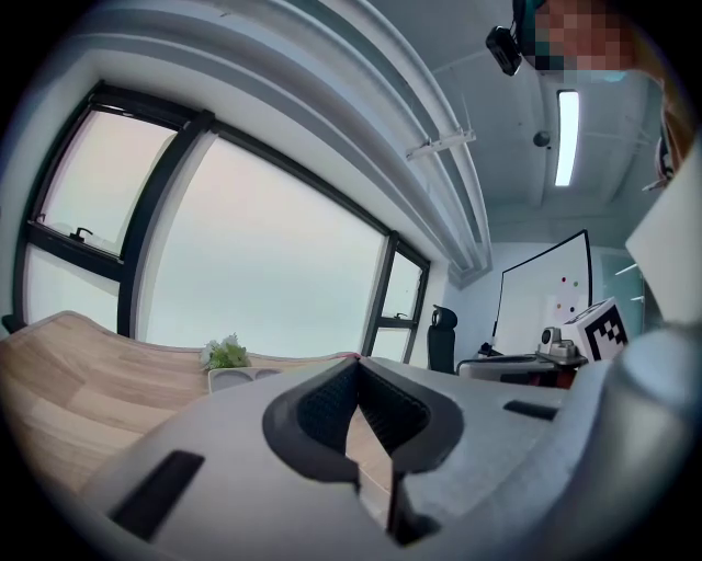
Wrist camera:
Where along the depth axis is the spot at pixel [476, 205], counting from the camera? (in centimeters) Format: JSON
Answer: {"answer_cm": 109.1}
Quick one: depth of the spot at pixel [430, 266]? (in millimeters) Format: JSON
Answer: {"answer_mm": 2118}
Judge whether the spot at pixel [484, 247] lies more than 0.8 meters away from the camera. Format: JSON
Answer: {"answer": true}
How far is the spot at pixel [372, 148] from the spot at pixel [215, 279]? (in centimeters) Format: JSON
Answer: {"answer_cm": 117.6}
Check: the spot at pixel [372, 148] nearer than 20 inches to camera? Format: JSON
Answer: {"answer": false}
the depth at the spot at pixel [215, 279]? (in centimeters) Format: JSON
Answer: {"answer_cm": 70.4}
